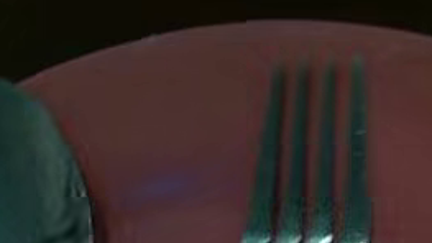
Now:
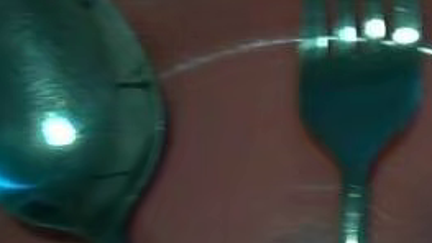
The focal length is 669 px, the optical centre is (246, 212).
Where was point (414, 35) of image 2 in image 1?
moved
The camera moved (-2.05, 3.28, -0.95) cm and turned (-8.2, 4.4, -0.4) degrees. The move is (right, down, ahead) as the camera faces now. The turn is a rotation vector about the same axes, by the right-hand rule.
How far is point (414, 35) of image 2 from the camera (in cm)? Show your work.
Same point in image 1: it moved, so can't triangulate
Depth: about 10.6 cm
